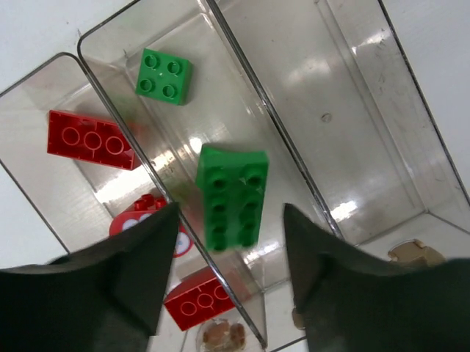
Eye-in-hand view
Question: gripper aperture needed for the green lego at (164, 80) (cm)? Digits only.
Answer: 3.4

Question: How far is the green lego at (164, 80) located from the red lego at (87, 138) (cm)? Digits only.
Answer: 6.9

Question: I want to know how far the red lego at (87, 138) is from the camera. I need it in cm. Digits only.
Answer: 20.3

